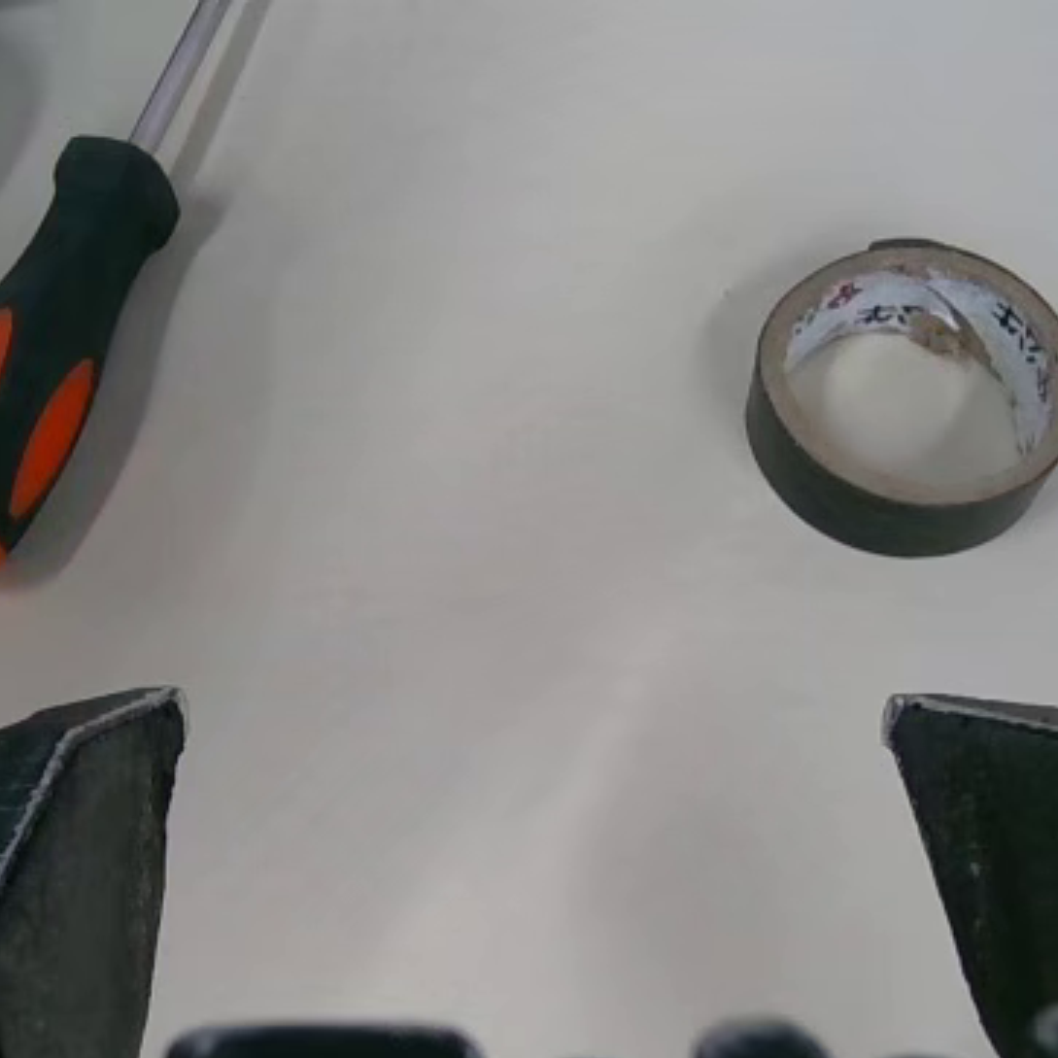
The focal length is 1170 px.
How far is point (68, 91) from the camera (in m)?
0.244
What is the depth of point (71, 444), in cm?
21.2
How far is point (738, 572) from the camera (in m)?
0.195
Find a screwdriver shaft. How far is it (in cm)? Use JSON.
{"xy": [176, 80], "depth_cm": 24.2}
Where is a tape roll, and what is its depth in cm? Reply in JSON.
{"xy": [954, 304], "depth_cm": 19.3}
